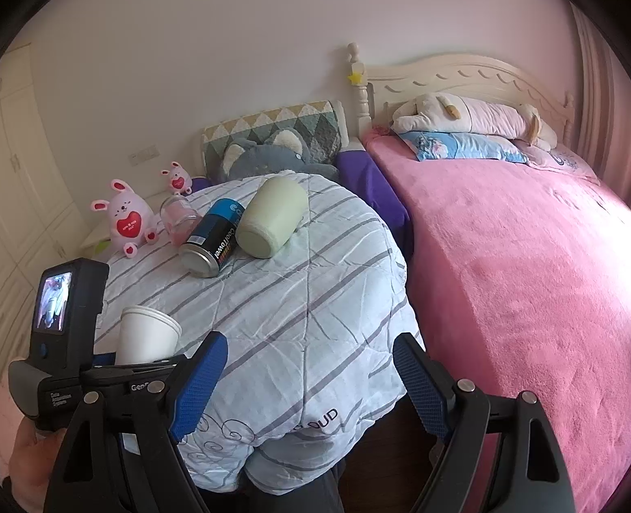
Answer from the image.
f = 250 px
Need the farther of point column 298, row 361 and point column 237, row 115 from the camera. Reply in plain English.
Point column 237, row 115, it's more distant.
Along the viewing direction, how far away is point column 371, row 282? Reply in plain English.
0.280 metres from the camera.
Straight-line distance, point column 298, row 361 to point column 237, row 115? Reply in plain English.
They're about 1.342 metres apart.
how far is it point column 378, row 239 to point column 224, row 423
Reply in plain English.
About 0.289 metres.
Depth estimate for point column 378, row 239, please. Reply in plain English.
0.337 metres, roughly.
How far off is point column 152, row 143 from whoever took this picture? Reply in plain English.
Around 1.200 metres.
